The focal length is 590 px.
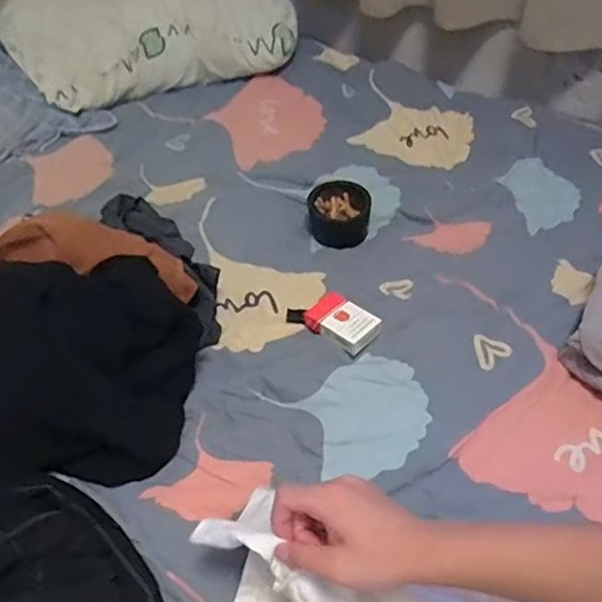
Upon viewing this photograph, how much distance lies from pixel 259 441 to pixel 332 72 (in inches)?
34.34

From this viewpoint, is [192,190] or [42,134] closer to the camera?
[192,190]

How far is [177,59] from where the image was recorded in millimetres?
1243

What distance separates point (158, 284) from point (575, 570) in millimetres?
519

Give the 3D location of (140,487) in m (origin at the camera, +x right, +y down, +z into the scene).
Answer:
(-0.178, 0.208, 0.664)

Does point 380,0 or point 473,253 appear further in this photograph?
point 380,0

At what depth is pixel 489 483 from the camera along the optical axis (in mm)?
637

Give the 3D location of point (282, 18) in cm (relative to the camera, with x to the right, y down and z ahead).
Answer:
(-3.5, -58.4, 125.7)

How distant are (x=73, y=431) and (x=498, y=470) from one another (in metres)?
0.47

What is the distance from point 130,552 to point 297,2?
4.199ft

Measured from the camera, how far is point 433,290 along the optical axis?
836 mm

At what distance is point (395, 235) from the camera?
936 millimetres

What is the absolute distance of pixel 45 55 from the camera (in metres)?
1.20

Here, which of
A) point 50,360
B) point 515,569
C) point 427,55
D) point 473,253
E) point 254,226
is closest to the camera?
point 515,569

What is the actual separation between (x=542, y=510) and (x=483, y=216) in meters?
0.50

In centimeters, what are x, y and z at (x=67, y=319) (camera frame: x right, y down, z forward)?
(-25.4, 2.2, 67.0)

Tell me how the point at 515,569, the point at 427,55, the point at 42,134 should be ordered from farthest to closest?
the point at 427,55, the point at 42,134, the point at 515,569

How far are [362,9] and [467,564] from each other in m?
1.23

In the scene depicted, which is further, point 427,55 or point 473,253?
point 427,55

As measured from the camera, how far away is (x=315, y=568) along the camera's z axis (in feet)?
1.44

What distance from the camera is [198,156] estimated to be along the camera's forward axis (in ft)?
3.66

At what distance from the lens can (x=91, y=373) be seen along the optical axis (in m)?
0.66

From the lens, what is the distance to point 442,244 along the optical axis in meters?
0.89
